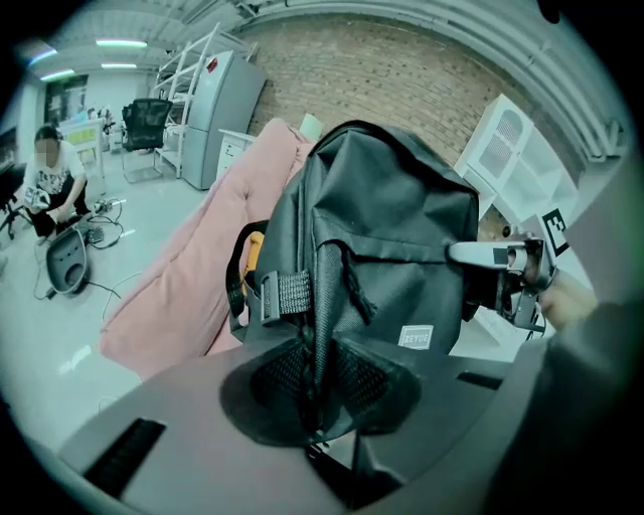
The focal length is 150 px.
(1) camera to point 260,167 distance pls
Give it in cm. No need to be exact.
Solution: 36 centimeters.
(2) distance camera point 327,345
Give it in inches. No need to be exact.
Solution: 3 inches.
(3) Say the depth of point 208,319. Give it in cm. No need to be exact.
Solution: 21 centimeters.
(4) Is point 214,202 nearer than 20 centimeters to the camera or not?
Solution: No.
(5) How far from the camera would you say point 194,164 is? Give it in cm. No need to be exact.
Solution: 127 centimeters.
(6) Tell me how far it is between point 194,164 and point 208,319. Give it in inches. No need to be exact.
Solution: 79 inches.
